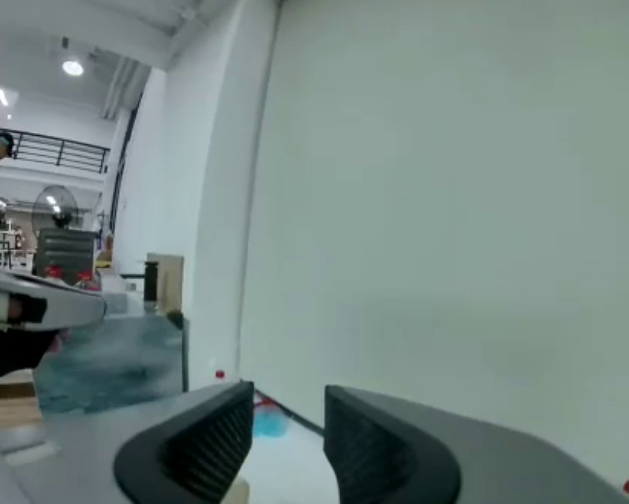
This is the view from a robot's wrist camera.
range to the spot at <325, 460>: 588 mm
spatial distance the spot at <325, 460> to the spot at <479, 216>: 827 mm
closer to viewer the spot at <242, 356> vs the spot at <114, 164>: the spot at <242, 356>
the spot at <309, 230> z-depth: 730 mm
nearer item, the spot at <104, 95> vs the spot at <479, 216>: the spot at <479, 216>
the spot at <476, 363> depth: 421 mm
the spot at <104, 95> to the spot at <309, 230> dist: 8184 mm
